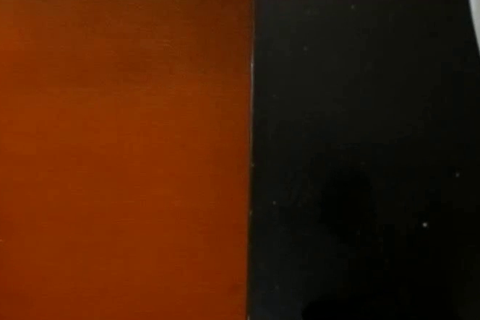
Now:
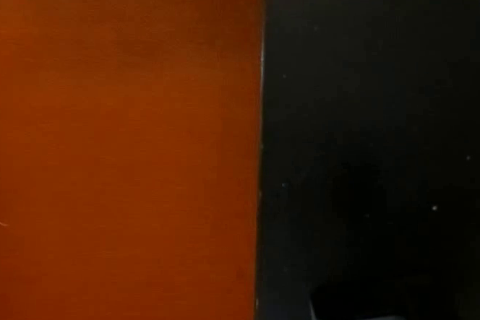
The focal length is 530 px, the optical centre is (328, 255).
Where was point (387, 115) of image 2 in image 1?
[377, 134]
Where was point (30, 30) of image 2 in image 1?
[24, 46]
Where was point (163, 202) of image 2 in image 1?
[158, 216]
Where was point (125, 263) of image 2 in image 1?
[119, 277]
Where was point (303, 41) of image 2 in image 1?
[292, 61]
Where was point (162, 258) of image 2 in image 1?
[156, 272]
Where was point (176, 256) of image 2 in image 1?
[171, 269]
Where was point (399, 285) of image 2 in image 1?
[390, 302]
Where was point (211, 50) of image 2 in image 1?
[205, 65]
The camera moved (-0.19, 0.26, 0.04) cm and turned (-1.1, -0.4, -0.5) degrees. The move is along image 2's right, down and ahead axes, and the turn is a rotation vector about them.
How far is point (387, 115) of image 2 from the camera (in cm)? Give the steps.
Same point in image 1: (377, 134)
Lens distortion: small
Corrected for the turn = (377, 134) rotated by (1.1, 0.4, 0.5) degrees = (382, 124)
Disparity in y = 124 - 115 = 9 px, too small to triangulate
Estimated depth ~ 18.4 cm
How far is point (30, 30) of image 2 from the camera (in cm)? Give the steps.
Same point in image 1: (24, 46)
Lens distortion: small
Corrected for the turn = (24, 46) rotated by (1.1, 0.4, 0.5) degrees = (28, 32)
Disparity in x = 28 - 30 = -2 px, too small to triangulate
Estimated depth ~ 57.0 cm
